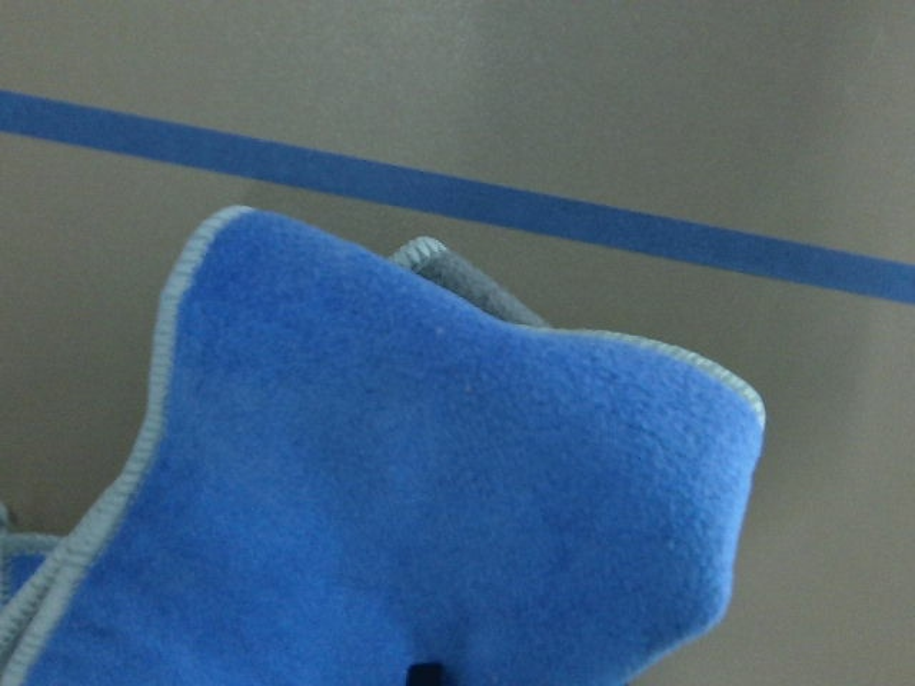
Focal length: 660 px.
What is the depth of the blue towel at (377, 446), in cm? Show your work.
True span ≈ 14.5 cm
Opposite edges: (135, 446), (761, 446)
Apparent span = 761 - 135 = 626 px
Depth = focal length · true span / apparent span = 660 · 14.5 / 626 = 15.3 cm
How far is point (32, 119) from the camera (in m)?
0.171
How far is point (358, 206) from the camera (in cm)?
17.5
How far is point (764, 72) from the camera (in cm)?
17.5
